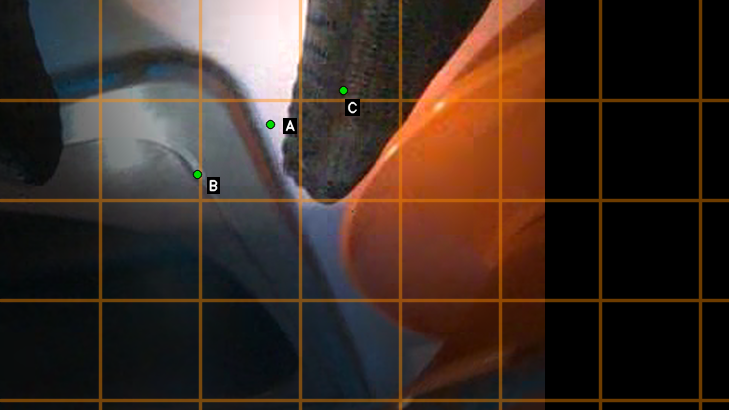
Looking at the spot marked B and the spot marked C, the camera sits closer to the spot marked C.
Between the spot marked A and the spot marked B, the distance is 1.2 inches.
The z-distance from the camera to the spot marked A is 7.1 inches.
